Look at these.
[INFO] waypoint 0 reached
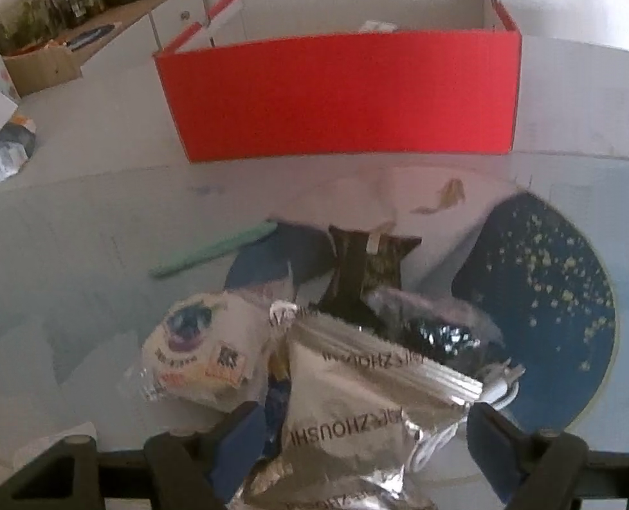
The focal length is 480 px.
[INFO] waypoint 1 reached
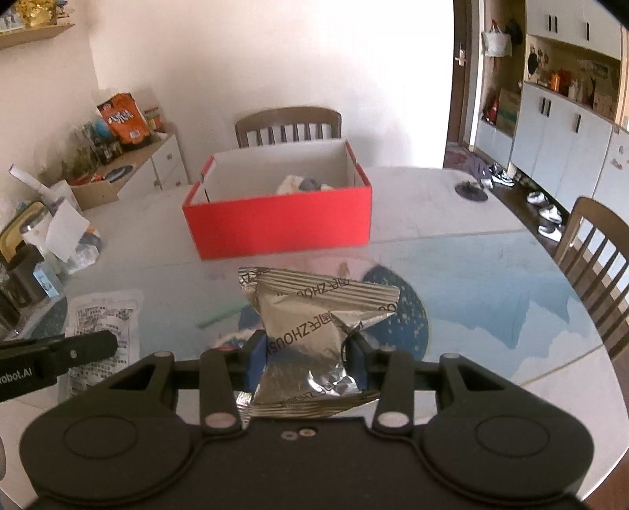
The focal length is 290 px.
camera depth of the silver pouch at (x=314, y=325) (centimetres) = 13.6
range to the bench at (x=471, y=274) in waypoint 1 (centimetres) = 40.4
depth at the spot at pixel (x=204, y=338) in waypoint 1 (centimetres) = 35.7
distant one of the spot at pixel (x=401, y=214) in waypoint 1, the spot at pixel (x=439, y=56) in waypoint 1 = spot at pixel (x=439, y=56) in waypoint 1
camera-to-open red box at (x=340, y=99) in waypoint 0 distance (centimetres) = 35.1
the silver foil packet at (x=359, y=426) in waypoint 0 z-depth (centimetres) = 17.3
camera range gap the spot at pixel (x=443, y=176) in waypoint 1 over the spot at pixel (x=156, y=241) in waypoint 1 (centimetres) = 12.1
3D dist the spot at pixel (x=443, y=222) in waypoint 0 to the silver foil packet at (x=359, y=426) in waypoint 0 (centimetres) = 18.2
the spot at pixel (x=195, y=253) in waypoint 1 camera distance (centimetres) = 48.5
